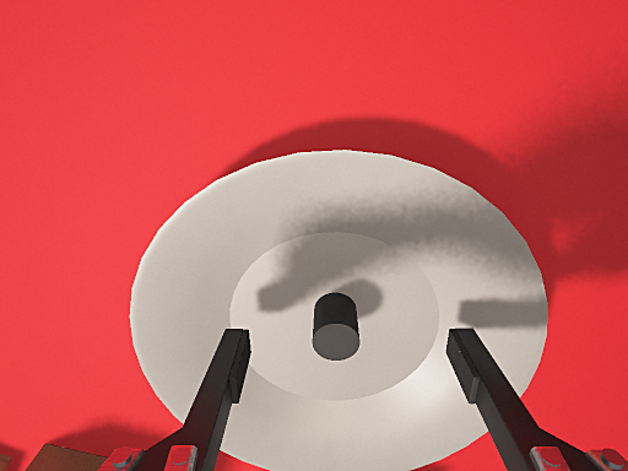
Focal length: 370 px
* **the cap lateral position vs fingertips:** left by 5 mm
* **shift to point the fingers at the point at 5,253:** left by 146 mm and up by 25 mm
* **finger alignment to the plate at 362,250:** right by 6 mm and up by 31 mm
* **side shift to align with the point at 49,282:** left by 131 mm
